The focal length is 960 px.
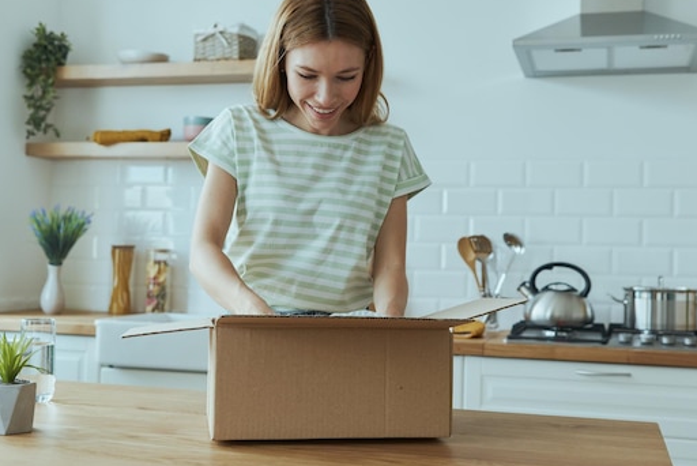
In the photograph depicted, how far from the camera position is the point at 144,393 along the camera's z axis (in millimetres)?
1834

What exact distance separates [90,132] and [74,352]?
3.57 feet

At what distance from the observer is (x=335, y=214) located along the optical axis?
5.75ft

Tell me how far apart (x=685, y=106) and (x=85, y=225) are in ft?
7.68

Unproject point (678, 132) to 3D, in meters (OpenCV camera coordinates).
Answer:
(1.19, -0.36, 3.46)

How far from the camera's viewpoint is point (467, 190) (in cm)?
364

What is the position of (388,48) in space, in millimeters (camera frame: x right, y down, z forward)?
(156, -718, 3742)

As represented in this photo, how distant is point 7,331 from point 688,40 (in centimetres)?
254

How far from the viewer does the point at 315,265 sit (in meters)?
1.74

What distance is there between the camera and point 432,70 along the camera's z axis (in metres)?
3.70

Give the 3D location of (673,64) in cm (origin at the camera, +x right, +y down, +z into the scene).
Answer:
(114, -59, 337)

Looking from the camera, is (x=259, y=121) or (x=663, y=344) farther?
(x=663, y=344)

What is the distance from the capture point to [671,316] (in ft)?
10.2

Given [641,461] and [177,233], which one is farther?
[177,233]

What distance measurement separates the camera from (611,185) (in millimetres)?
3512

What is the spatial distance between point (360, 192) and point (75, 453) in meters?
0.70

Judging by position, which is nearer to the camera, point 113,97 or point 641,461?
point 641,461

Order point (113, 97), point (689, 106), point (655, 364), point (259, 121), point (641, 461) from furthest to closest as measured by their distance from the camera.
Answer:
point (113, 97) → point (689, 106) → point (655, 364) → point (259, 121) → point (641, 461)

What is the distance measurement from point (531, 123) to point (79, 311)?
197 cm

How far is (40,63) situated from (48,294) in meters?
0.95

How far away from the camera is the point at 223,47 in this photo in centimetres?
374

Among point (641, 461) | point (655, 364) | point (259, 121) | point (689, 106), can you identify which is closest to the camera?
point (641, 461)

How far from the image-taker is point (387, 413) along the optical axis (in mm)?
1419
